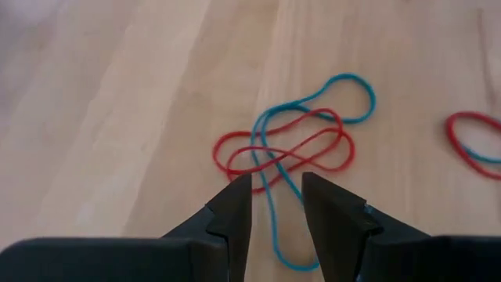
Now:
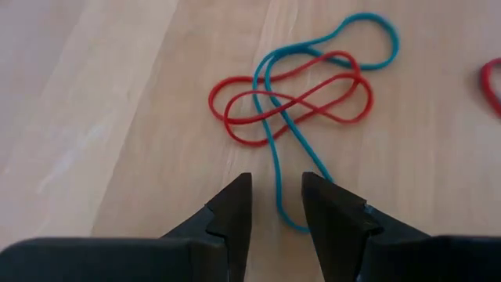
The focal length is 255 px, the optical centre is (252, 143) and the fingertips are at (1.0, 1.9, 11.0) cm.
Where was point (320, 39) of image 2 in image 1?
[309, 97]
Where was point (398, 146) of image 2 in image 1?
[378, 191]
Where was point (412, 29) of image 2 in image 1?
[387, 87]
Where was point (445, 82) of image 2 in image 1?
[416, 133]
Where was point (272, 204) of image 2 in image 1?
[269, 243]
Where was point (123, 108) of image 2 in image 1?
[138, 161]
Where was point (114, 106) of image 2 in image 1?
[130, 159]
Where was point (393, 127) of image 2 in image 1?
[373, 174]
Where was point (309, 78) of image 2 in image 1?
[300, 132]
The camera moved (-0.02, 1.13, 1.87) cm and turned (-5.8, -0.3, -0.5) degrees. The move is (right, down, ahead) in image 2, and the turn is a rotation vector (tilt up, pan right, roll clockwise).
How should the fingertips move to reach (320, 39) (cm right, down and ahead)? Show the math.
Match in image 1: (309, 97)
Lens distortion: small
With the camera's turn undone = (309, 97) rotated by (5.8, 0.3, 0.5) degrees = (312, 70)
Parallax in y = 70 - 39 = 31 px
Pixels from centre = 70 - 143 = -73 px
Depth = (focal length * move down - pixels from centre * move ahead) / parallax = (255 * 1.13 - (-73) * 1.87) / 31 = (288.15 - (-136.51)) / 31 = 424.66 / 31 = 13.7 cm
Right of the camera = (x - centre x) * depth / focal length = (320 - 252) * 13.7 / 255 = 3.7 cm
Down from the camera = (y - centre y) * depth / focal length = (39 - 143) * 13.7 / 255 = -5.6 cm
From the fingertips = (right, down, depth) - fingertips = (3.7, -5.6, 13.7) - (1.0, 1.9, 11.0) = (2.7, -7.5, 2.7) cm
Between the fingers? no
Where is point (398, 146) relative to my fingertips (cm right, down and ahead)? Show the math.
Match in image 1: (378, 191)
Lens distortion: small
With the camera's turn undone = (378, 191) rotated by (5.8, 0.3, 0.5) degrees = (378, 166)
Parallax in x = 378 - 398 = -20 px
Pixels from centre = 378 - 252 = 126 px
Depth = (focal length * move right - pixels from centre * move ahead) / parallax = (255 * (-0.02) - 126 * 1.87) / (-20) = (-5.1 - 235.62) / (-20) = -240.72 / (-20) = 12.0 cm
Right of the camera = (x - centre x) * depth / focal length = (398 - 252) * 12.0 / 255 = 6.9 cm
Down from the camera = (y - centre y) * depth / focal length = (146 - 143) * 12.0 / 255 = 0.1 cm
From the fingertips = (right, down, depth) - fingertips = (6.9, 0.1, 12.0) - (1.0, 1.9, 11.0) = (5.9, -1.8, 1.0) cm
Between the fingers? no
